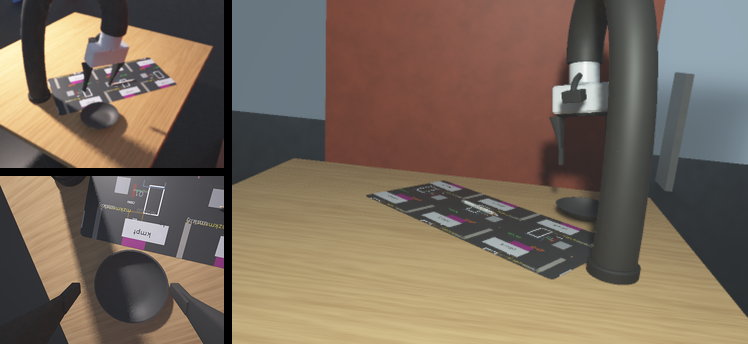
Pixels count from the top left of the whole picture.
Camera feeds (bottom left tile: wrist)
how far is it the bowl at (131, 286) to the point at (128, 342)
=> 0.127 metres.
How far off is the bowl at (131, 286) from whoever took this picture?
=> 0.261 metres.
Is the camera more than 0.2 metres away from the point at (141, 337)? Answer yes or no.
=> Yes.
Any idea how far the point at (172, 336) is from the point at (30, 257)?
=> 1.206 metres.
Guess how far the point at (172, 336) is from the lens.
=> 0.249 metres.
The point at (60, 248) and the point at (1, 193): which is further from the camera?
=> The point at (1, 193).
